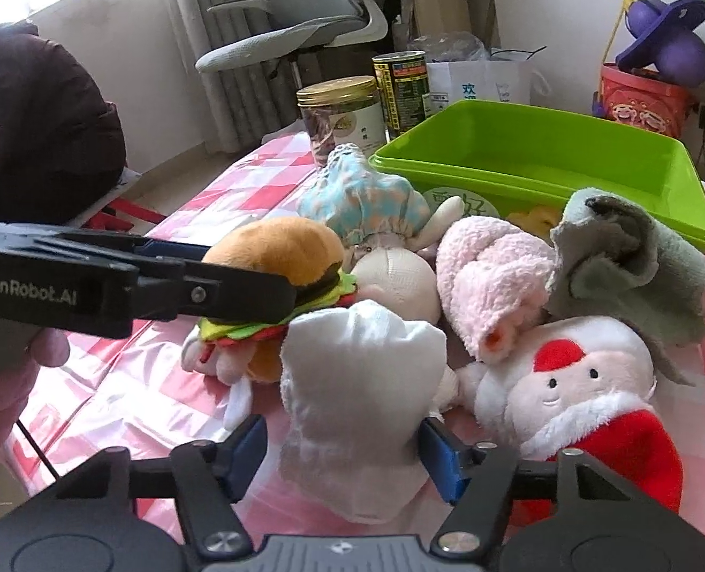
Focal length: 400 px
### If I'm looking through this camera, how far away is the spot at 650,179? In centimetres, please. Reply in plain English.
That's 31.3 cm.

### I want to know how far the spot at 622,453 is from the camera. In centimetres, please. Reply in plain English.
The depth is 9.9 cm.

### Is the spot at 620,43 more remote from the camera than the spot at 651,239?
yes

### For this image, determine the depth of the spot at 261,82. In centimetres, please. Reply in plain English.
I'd estimate 150.6 cm.

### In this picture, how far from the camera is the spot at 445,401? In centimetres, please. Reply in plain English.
Estimated at 16.7 cm.

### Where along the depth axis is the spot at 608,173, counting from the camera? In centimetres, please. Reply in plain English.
I'd say 34.2 cm.

